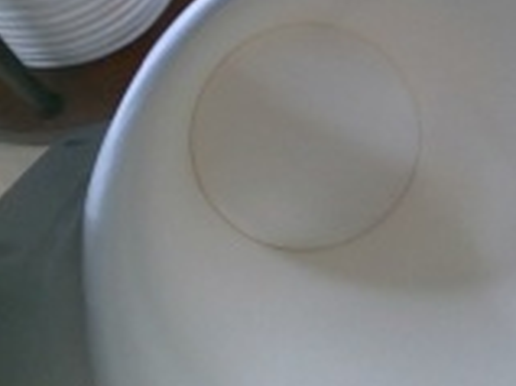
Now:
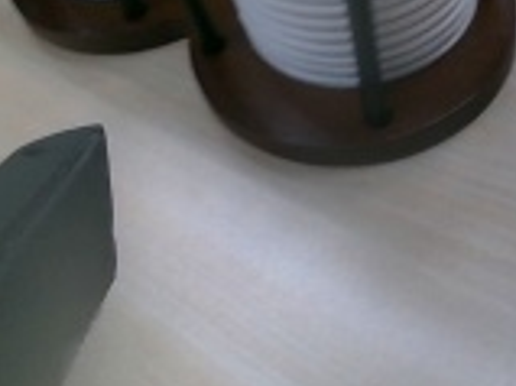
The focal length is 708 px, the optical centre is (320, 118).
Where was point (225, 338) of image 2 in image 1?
out of view
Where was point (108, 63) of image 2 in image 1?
out of view
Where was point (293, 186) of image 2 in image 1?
out of view
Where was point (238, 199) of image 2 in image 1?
out of view
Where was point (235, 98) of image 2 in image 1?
out of view
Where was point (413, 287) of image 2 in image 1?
hidden
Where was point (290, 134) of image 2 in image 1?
out of view
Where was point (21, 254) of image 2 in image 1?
on the gripper
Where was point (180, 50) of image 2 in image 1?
out of view
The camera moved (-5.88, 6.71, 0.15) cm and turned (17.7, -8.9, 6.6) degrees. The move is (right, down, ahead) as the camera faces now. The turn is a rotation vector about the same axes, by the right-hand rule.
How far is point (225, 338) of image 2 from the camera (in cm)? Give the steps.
In image 1: out of view, so can't triangulate
Estimated depth ≈ 18.0 cm
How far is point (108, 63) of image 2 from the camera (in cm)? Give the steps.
In image 1: out of view, so can't triangulate
Estimated depth ≈ 25.3 cm
